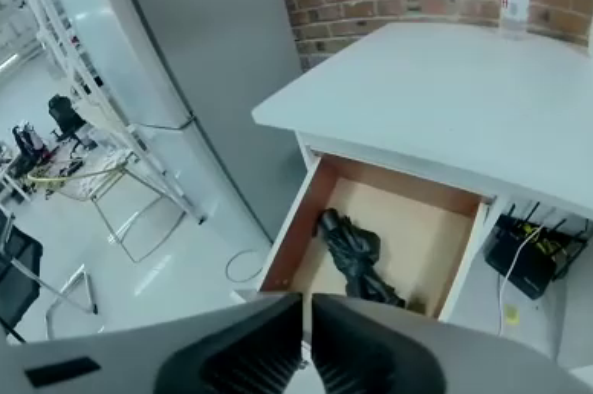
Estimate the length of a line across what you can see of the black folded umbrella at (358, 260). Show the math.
Actual span ≈ 7.7 cm
Edges: (338, 270), (380, 250)
Apparent span = √((380 − 338)² + (270 − 250)²) = 47 px
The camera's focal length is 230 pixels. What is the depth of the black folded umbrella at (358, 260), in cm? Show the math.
Depth = focal length × actual span ÷ apparent span = 230 × 7.7 ÷ 47 = 37.7 cm
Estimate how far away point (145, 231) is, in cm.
126.4
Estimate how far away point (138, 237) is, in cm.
123.9
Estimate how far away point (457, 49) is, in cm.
37.5
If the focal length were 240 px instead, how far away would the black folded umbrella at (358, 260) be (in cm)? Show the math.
Depth = focal length × actual span ÷ apparent span = 240 × 7.7 ÷ 47 = 39.3 cm
